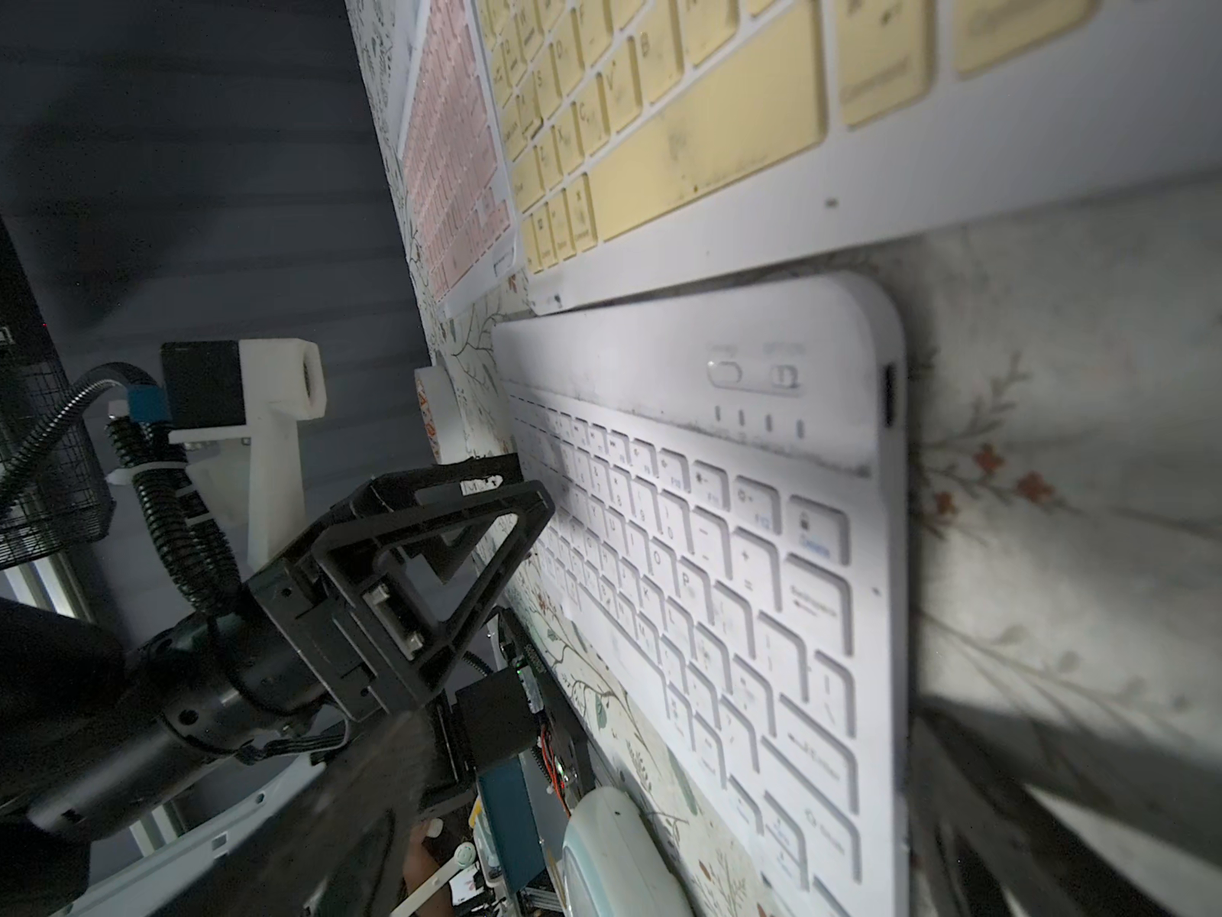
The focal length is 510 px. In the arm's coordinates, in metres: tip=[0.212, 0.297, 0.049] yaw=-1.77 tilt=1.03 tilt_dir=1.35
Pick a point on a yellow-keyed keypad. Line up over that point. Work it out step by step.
Yellow-keyed keypad: at (621, 74)
Spot straight below the gripper: (800, 669)
Gap right in the image ≈ -0.071 m
Gap up in the image ≈ 0.109 m
Image right, in the arm's axes = (cos(yaw), sin(yaw)) = (cos(-1.77), sin(-1.77)) = (-0.198, -0.980)
Image up, in the arm's axes = (-sin(yaw), cos(yaw)) = (0.980, -0.198)
Move = gap right * image right + gap up * image up = -0.071 * (-0.198, -0.980) + 0.109 * (0.980, -0.198) = (0.121, 0.048) m
New position = tip + move = (0.212, 0.297) + (0.121, 0.048) = (0.333, 0.345) m
Distance to move = sqrt(0.121^2 + 0.048^2) = 0.130 m
Lined up already (within 0.02 m)? 0.130 >= 0.02, so no
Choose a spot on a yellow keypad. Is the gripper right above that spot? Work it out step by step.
Yellow keypad: at (885, 71)
Spot straight below the gripper: (800, 669)
Gap right in the image ≈ 0.001 m
Gap up in the image ≈ 0.099 m
Image right, in the arm's axes = (cos(yaw), sin(yaw)) = (cos(-1.77), sin(-1.77)) = (-0.198, -0.980)
Image up, in the arm's axes = (-sin(yaw), cos(yaw)) = (0.980, -0.198)
Move = gap right * image right + gap up * image up = 0.001 * (-0.198, -0.980) + 0.099 * (0.980, -0.198) = (0.097, -0.021) m
New position = tip + move = (0.212, 0.297) + (0.097, -0.021) = (0.309, 0.276) m
Distance to move = sqrt(0.097^2 + (-0.021)^2) = 0.099 m
Lined up (within 0.02 m)? 0.099 >= 0.02, so no
